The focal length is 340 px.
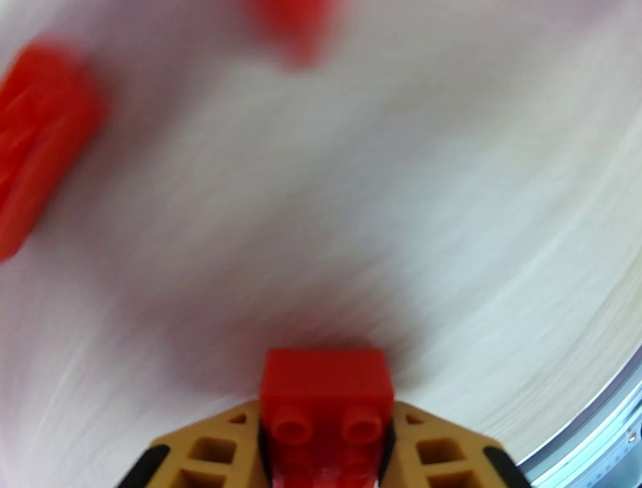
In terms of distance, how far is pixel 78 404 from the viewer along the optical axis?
0.341 ft

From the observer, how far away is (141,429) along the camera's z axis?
0.106 meters

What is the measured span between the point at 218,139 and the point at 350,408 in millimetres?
70

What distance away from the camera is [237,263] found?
85mm

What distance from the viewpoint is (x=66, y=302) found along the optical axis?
0.088 meters

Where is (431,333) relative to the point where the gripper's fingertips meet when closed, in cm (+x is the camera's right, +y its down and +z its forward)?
(2.9, -2.5, 0.2)

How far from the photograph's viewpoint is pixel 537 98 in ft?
0.234

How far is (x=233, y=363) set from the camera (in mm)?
94

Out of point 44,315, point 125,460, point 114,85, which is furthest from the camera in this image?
point 125,460

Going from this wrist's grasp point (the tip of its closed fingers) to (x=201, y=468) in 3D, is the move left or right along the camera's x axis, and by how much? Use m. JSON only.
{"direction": "left", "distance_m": 0.028}

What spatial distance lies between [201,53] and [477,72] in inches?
2.74

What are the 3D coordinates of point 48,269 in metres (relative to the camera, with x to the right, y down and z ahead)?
(-0.094, 0.006, 0.084)

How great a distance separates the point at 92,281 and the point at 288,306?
6.3 centimetres

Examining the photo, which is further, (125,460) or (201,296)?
(125,460)

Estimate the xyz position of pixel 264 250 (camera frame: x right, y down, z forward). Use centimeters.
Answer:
(-1.5, 0.0, 8.4)

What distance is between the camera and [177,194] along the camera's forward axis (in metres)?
0.079

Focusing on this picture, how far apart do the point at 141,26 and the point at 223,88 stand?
3.4cm

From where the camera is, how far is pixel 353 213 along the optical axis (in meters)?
0.081

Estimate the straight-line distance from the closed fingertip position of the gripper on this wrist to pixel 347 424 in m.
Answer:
0.024

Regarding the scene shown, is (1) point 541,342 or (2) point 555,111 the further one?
(1) point 541,342

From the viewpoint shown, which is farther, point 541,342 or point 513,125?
point 541,342

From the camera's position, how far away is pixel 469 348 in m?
0.095

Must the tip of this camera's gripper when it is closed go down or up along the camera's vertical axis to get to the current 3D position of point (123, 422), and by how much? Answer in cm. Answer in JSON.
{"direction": "down", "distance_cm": 2.2}

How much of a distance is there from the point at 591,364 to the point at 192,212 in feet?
0.531

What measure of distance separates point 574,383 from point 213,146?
16.1 cm

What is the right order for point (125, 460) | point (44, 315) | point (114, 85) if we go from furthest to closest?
point (125, 460) → point (44, 315) → point (114, 85)

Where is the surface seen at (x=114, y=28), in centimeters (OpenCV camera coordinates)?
(-5.9, -6.3, 6.3)
